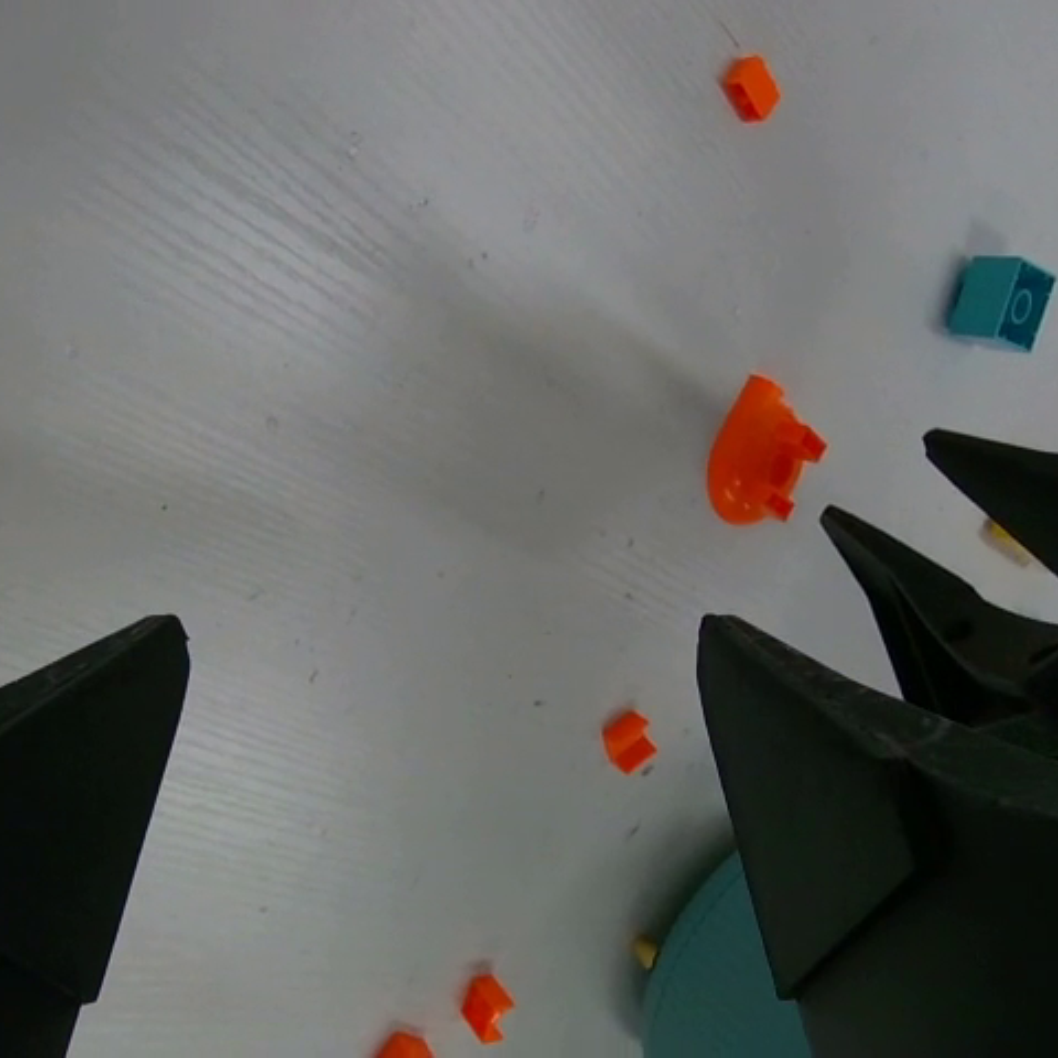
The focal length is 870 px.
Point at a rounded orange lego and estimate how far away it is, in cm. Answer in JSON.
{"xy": [763, 446], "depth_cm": 30.3}
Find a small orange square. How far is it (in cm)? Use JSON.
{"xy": [754, 93], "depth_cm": 25.8}
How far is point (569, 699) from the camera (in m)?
0.301
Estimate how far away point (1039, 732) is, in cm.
18.6
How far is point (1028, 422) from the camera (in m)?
0.409
